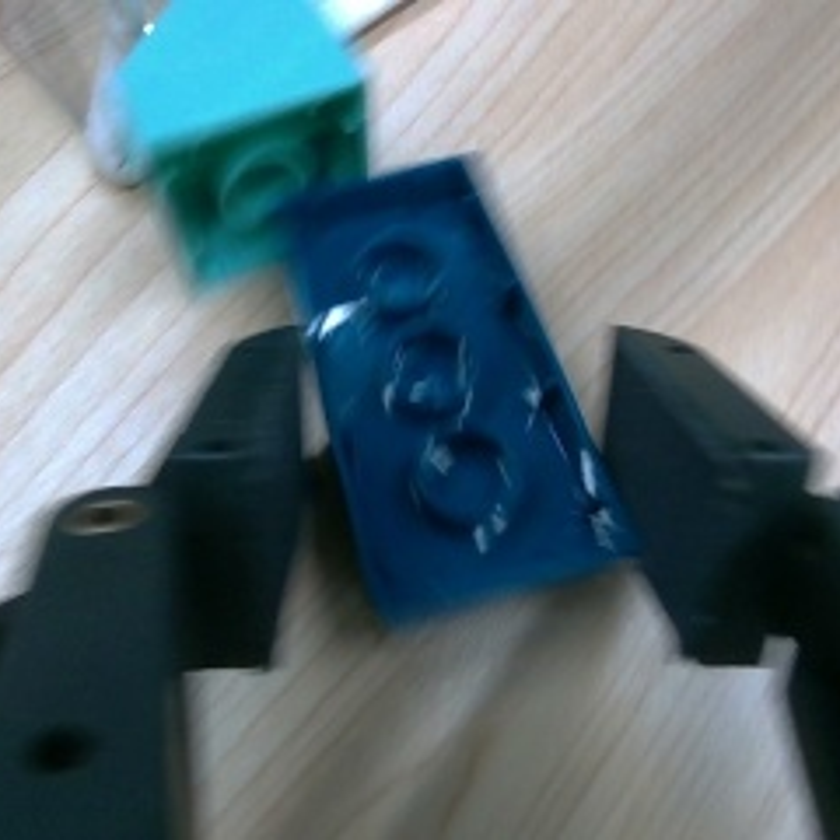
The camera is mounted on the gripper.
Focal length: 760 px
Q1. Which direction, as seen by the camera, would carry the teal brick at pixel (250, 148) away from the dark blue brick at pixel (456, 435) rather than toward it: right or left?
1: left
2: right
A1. 1

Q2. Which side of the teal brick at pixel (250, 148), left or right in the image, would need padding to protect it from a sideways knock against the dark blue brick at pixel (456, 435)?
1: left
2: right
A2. 2

